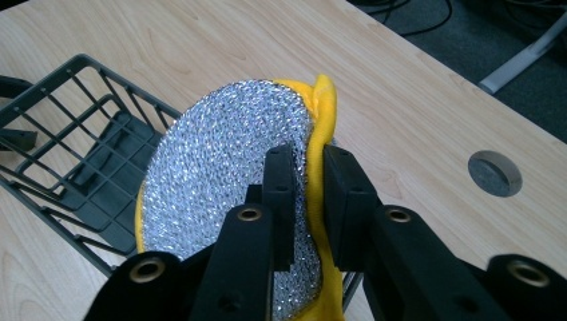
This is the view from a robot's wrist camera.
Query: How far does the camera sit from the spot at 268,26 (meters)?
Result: That's 0.371m.
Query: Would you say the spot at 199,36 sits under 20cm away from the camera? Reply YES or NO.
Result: NO
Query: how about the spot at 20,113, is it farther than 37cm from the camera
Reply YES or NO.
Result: NO
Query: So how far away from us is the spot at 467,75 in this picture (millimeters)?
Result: 1169mm, roughly.
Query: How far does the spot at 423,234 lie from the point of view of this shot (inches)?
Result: Depth: 2.5in.
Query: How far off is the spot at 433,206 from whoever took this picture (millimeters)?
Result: The depth is 260mm.
